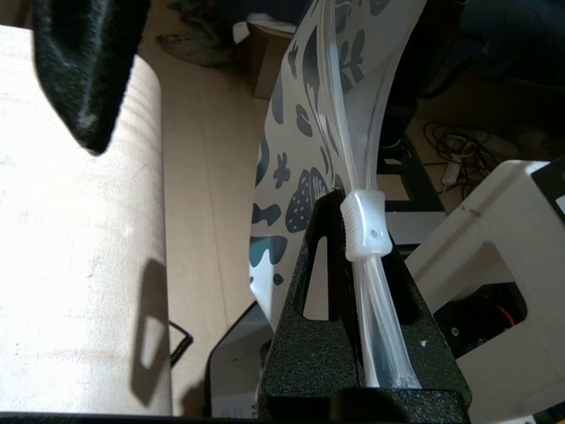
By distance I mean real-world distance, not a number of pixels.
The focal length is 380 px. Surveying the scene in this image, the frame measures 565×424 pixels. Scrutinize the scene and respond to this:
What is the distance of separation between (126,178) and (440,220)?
0.422 meters

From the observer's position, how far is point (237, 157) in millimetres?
1339

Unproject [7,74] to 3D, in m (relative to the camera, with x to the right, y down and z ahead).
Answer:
(-0.157, -0.079, 0.231)

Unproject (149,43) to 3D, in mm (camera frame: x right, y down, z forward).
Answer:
(-518, -658, 1538)

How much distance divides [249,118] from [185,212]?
1.677 feet

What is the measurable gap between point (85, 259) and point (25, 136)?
0.082 meters

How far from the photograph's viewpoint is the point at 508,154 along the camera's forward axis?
1.756 metres

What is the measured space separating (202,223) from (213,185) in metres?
0.153

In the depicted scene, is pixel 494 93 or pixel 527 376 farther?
pixel 494 93

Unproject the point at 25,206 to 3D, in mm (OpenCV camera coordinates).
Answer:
(-119, -2, 184)

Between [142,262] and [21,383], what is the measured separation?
0.068 m

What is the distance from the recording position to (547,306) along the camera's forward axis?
0.226 m

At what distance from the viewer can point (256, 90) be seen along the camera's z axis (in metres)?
1.500

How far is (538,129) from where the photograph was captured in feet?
5.983

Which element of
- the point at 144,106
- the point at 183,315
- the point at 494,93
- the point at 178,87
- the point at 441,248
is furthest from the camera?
the point at 494,93

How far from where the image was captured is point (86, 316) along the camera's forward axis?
0.534ft

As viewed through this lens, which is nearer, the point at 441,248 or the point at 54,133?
the point at 54,133

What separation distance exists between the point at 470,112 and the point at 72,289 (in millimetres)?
1911

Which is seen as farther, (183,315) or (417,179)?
(183,315)

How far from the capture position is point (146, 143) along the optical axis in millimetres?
244

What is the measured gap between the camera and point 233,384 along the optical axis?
2.128 ft

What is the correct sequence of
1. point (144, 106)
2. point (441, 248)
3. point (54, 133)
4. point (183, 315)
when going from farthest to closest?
point (183, 315)
point (441, 248)
point (144, 106)
point (54, 133)

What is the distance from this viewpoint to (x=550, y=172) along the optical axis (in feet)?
0.753
